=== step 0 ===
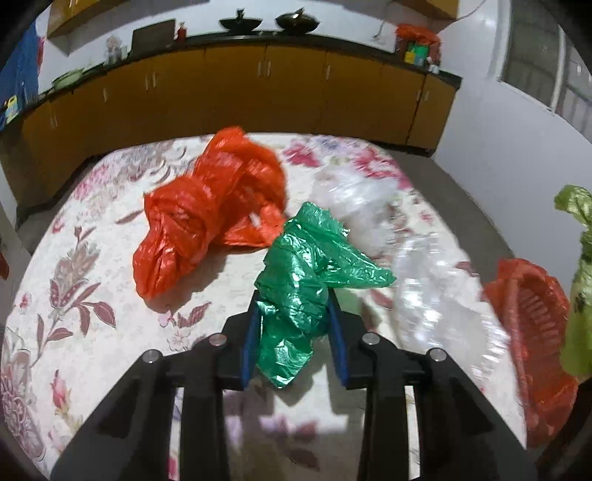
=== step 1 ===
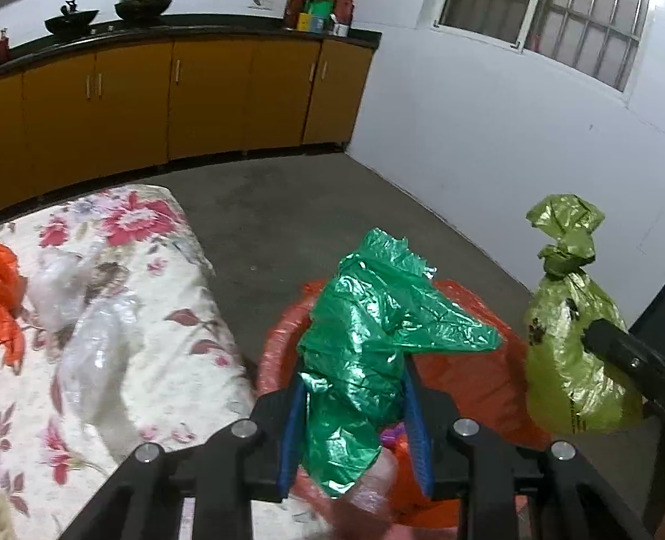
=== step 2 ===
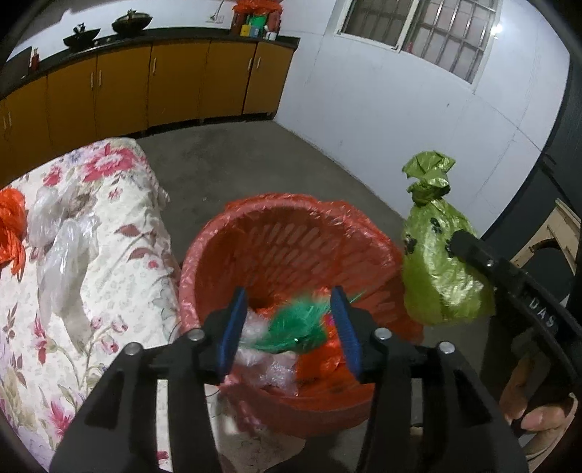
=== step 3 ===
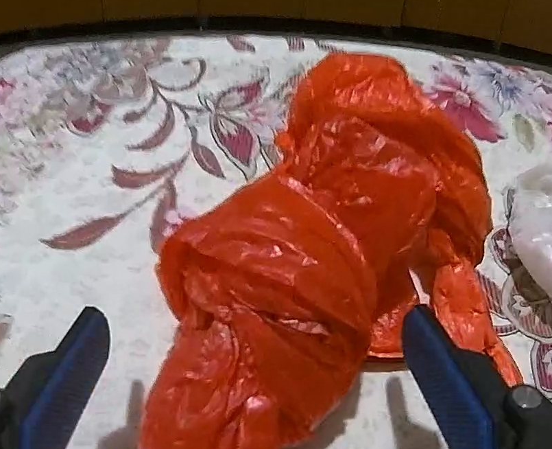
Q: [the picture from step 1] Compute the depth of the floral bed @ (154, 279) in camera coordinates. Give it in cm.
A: The depth is 29.8 cm.
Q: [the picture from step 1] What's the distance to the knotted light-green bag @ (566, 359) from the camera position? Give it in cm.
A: Maybe 14.3 cm.
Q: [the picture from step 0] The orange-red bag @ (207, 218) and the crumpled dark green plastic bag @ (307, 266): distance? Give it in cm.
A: Just about 8.5 cm.
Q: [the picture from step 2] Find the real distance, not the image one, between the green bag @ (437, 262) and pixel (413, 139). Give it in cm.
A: Around 127.5 cm, point to point.
